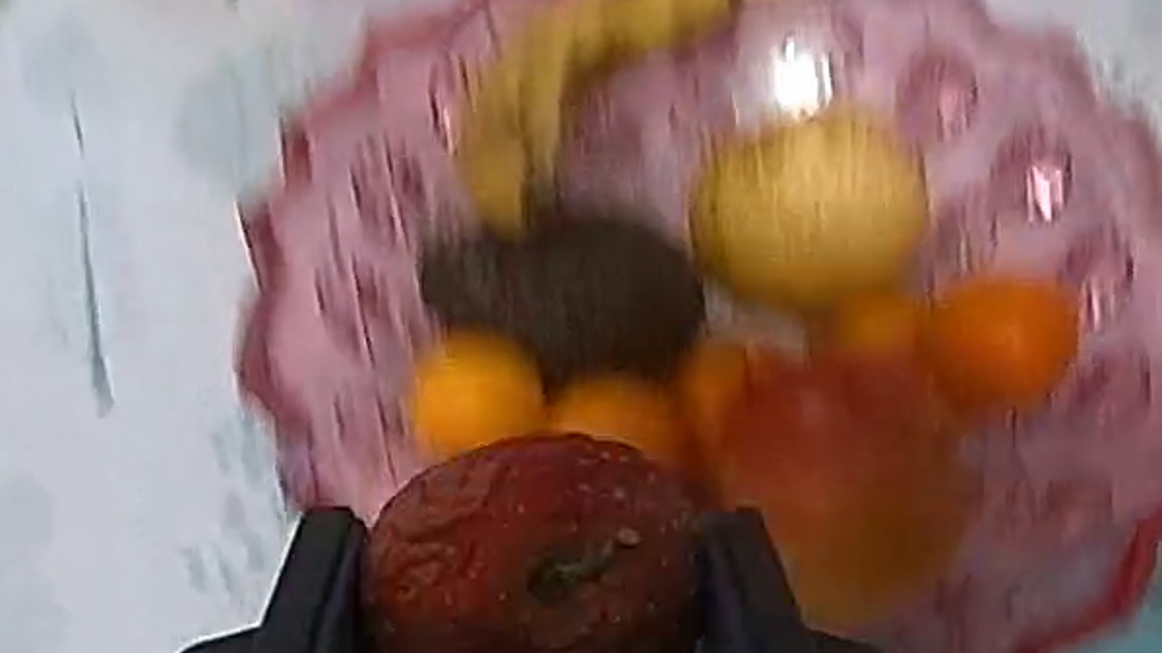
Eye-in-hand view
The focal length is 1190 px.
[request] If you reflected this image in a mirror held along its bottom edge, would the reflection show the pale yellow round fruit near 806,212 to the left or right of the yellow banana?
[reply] Right
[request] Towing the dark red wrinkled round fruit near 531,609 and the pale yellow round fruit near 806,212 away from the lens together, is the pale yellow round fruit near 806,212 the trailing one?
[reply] No
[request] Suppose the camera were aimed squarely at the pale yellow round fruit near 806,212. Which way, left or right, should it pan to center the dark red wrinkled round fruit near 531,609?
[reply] Left
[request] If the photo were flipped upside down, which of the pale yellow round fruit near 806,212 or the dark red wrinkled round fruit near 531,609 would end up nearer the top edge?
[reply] The dark red wrinkled round fruit
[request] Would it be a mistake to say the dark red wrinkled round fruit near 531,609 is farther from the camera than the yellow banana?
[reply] Yes
